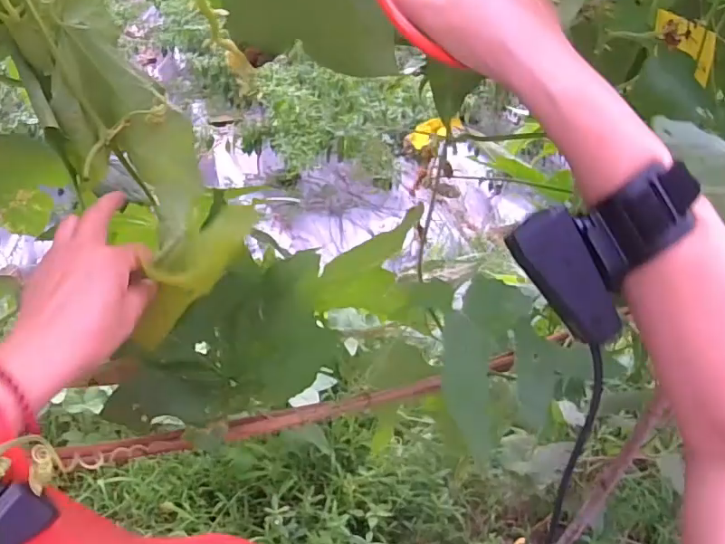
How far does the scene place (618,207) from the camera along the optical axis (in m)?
0.235

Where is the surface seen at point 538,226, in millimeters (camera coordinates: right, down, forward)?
(84, -21, 255)

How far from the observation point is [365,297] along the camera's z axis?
2.037ft

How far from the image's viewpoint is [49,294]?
285mm

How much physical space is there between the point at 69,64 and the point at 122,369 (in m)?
0.273

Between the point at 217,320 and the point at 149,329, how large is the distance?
5.98 inches

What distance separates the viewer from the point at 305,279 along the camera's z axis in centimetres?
52.4

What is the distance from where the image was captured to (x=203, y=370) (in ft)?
1.736

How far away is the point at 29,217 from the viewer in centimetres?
59.6

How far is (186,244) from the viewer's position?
1.191 feet

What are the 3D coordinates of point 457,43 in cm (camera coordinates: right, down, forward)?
(5.1, -11.0, 25.7)

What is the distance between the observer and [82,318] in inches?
11.05

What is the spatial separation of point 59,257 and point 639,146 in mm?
329

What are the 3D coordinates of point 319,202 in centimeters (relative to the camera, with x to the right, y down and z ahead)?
(-21.6, -35.4, 285.3)

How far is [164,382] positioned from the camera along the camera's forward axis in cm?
46.4
